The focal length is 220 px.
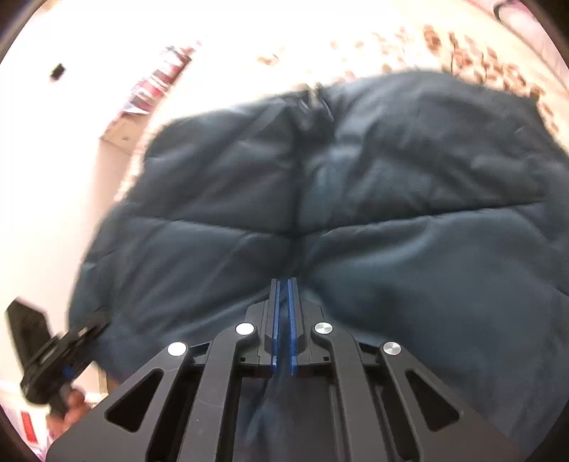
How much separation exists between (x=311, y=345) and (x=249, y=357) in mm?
24

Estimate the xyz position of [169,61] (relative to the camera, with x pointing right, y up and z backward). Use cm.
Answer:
(-80.7, 120.7, -102.6)

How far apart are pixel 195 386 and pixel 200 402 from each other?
1.7 cm

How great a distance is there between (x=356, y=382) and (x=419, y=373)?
2.6cm

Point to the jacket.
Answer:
[391, 185]

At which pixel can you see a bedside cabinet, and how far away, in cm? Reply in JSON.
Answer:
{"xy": [125, 132], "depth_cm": 104.5}

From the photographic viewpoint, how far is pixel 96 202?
113.4 cm

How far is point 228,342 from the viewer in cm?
7.3

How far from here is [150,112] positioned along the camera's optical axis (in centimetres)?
100.4

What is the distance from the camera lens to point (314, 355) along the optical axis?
72mm

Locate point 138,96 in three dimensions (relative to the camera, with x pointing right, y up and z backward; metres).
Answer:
(-0.872, 0.822, -0.913)

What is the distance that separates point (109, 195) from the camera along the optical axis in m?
1.233

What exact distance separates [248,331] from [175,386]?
3.7 centimetres

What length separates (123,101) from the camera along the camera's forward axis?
104.1cm

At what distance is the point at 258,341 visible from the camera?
80 millimetres

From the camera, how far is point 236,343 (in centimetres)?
7.3
